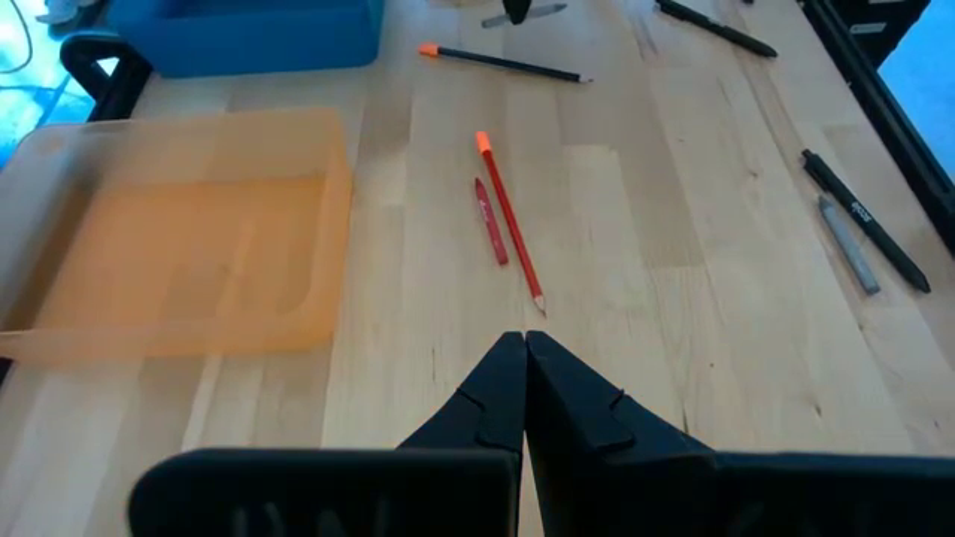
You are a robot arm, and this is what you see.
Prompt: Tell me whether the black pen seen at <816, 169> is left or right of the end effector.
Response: Going by the photo, right.

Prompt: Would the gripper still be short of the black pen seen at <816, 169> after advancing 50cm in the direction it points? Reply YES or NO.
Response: NO

